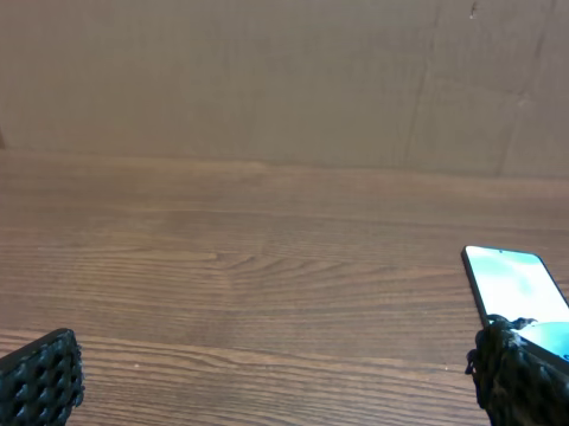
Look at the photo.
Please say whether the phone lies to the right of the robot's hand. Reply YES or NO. YES
